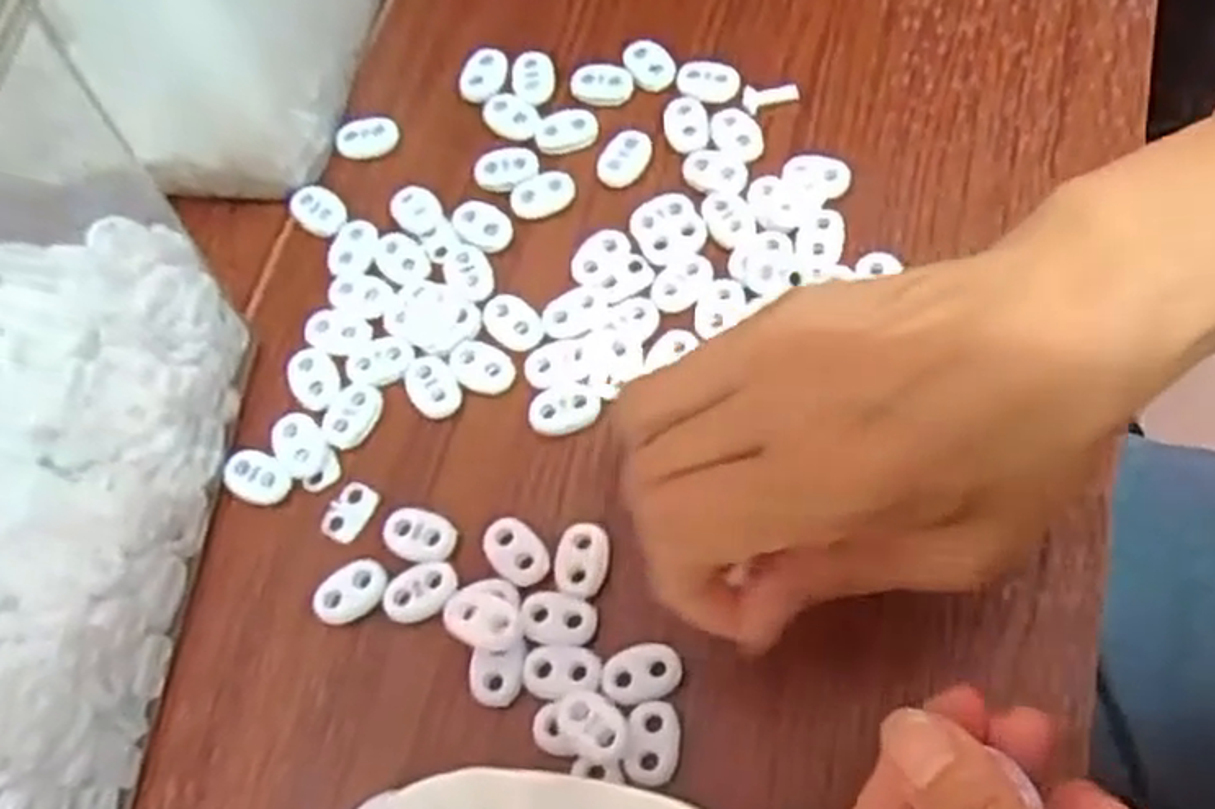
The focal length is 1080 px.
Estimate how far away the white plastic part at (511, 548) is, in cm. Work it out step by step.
Edges: (490, 524), (543, 580)
Actual size ≈ 2.3 cm
Apparent size = sqrt((543 - 490)^2 + (580 - 524)^2) = 77 px
Depth = focal length * actual size / apparent size = 1080 * 2.3 / 77 = 32.3 cm
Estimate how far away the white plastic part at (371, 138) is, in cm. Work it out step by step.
Edges: (334, 143), (400, 134)
Actual size ≈ 2.4 cm
Apparent size = sqrt((400 - 334)^2 + (143 - 134)^2) = 67 px
Depth = focal length * actual size / apparent size = 1080 * 2.4 / 67 = 38.7 cm
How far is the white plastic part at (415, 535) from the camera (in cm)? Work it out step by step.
Edges: (382, 535), (458, 535)
Actual size ≈ 2.3 cm
Apparent size = 458 - 382 = 76 px
Depth = focal length * actual size / apparent size = 1080 * 2.3 / 76 = 32.7 cm
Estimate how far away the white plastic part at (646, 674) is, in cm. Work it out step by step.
Edges: (601, 674), (683, 674)
Actual size ≈ 2.3 cm
Apparent size = 683 - 601 = 82 px
Depth = focal length * actual size / apparent size = 1080 * 2.3 / 82 = 30.3 cm
